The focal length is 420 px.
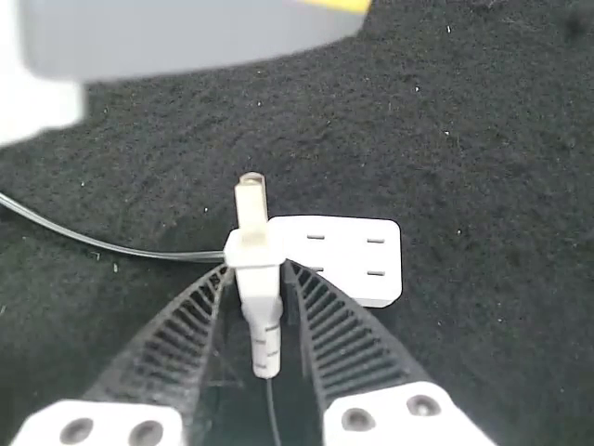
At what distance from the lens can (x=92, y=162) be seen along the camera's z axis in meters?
0.176

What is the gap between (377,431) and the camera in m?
0.072

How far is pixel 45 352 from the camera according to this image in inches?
5.90

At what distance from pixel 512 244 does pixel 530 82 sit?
8.5 centimetres

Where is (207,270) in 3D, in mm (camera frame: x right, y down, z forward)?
(-33, 21, 163)

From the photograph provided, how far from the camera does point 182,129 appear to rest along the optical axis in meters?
0.183

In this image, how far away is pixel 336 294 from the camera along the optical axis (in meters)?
0.110

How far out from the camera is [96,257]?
6.39 inches

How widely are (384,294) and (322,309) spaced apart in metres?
0.045

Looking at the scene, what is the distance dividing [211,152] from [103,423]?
12.5 centimetres

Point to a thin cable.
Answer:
[94,243]

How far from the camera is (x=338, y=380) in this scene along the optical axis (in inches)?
3.33

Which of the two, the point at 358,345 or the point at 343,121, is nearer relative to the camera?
the point at 358,345

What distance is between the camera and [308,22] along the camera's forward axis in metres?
0.208

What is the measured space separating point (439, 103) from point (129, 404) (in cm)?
17.7

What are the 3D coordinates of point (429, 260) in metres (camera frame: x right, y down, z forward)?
(0.055, 0.018, 0.169)

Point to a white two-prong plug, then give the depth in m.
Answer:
(249, 214), 0.115 m

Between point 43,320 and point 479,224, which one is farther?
point 479,224

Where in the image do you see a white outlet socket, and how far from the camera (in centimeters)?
(345, 263), 14.7 centimeters

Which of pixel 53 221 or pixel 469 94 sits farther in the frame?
pixel 469 94
